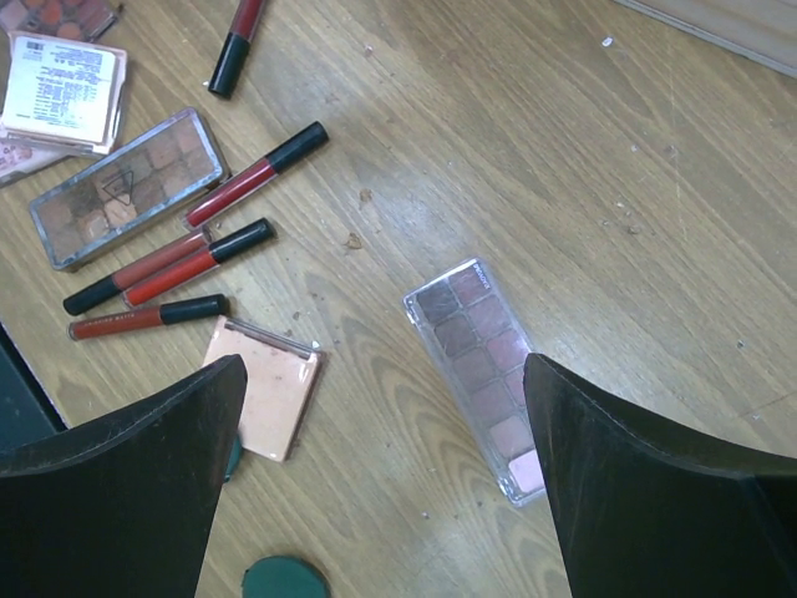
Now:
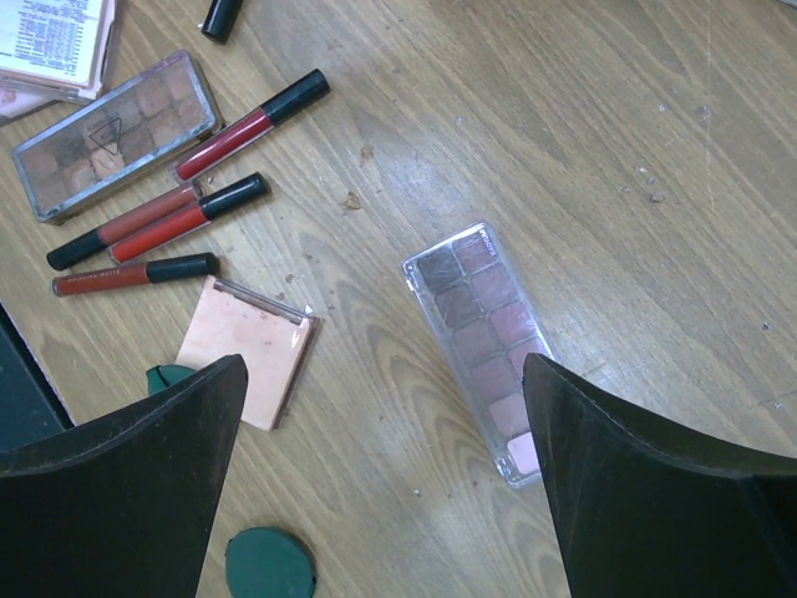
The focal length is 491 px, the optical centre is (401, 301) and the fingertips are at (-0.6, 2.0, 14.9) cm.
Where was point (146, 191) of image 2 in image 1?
[157, 238]
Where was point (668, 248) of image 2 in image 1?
[647, 275]
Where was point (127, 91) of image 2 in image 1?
[138, 146]
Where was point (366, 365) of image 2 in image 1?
[372, 395]
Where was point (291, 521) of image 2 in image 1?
[305, 548]
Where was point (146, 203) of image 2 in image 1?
[158, 250]
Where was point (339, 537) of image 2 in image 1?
[351, 562]
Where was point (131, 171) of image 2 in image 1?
[143, 220]
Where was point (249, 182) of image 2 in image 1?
[256, 227]
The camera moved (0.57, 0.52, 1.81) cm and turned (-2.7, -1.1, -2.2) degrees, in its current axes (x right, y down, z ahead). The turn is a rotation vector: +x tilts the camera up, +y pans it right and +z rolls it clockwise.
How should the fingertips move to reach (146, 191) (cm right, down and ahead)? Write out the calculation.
Same point in image 1: (157, 238)
Lens distortion: small
Without the rotation = (157, 238) rotated by (2.7, 1.1, 2.2) degrees = (170, 206)
Shift in x = 170 - 146 = 24 px
Pixels from centre = 170 - 401 = -231 px
Depth = (focal length * move right - pixels from centre * move ahead) / shift = (491 * 0.57 - (-231) * 1.81) / 24 = (279.87 - (-418.11)) / 24 = 697.98 / 24 = 29.1 cm
Right of the camera ~ -15.3 cm
Down from the camera ~ -6.6 cm
Offset = (right, down, depth) - fingertips = (-15.3, -6.6, 29.1) - (-0.6, 2.0, 14.9) = (-14.7, -8.6, 14.2) cm
Between the fingers? no
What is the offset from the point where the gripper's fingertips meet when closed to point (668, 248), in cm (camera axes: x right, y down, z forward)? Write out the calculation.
Same point in image 1: (647, 275)
Lens distortion: small
Without the rotation = (647, 275) rotated by (2.7, 1.1, 2.2) degrees = (661, 261)
Shift in y = 261 - 248 = 13 px
Pixels from centre = 261 - 301 = -40 px
Depth = (focal length * move down - pixels from centre * move ahead) / shift = (491 * 0.52 - (-40) * 1.81) / 13 = (255.32 - (-72.4)) / 13 = 327.72 / 13 = 25.2 cm
Right of the camera = (x - centre x) * depth / focal length = (668 - 401) * 25.2 / 491 = 13.7 cm
Down from the camera = (y - centre y) * depth / focal length = (248 - 301) * 25.2 / 491 = -2.7 cm
Offset = (right, down, depth) - fingertips = (13.7, -2.7, 25.2) - (-0.6, 2.0, 14.9) = (14.3, -4.7, 10.3) cm
Between the fingers? no
